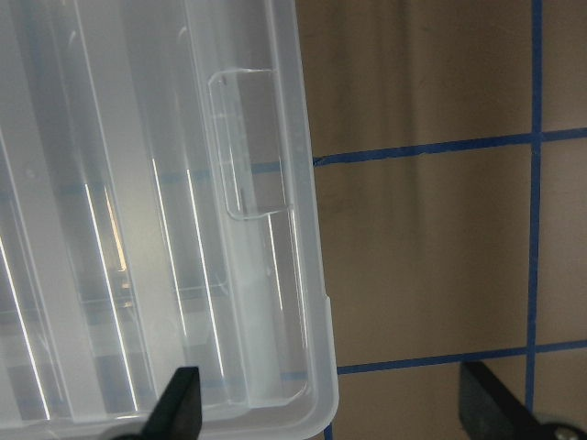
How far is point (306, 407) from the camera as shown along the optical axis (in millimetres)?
299

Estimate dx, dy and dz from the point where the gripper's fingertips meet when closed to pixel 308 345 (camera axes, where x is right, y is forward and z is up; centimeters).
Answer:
(-0.3, 13.3, -2.8)

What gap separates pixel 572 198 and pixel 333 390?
337 mm

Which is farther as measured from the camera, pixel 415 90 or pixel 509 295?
pixel 509 295

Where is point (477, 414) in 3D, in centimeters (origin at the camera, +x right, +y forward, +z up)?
(5.6, 13.1, -6.0)

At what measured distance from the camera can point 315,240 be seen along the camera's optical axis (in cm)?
26.9

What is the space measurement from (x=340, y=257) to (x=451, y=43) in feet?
0.784

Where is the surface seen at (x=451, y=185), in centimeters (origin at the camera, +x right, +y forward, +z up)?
(16.2, 44.4, 3.6)

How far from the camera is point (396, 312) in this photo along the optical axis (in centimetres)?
47.6

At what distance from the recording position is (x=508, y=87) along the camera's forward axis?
422 millimetres

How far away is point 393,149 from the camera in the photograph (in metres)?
0.434

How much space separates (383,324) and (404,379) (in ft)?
0.249

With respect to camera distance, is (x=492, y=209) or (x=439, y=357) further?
(x=439, y=357)

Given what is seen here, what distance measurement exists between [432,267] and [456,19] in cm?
25.0

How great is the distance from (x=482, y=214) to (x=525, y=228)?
0.050 meters

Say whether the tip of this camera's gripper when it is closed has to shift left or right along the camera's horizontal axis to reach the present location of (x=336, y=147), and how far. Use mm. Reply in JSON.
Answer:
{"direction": "right", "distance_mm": 29}

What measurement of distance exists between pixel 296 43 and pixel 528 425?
0.216 m

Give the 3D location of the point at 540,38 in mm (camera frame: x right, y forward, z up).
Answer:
(238, 411, 177)

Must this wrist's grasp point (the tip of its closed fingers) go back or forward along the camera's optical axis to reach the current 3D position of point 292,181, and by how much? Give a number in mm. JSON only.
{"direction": "forward", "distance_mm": 101}

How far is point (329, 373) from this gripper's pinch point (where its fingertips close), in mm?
144

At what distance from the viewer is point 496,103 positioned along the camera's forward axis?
0.425 meters

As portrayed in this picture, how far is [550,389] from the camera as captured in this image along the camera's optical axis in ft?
1.650

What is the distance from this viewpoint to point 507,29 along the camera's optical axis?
16.10 inches

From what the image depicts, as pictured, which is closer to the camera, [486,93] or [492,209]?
[486,93]

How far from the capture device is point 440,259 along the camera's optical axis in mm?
463
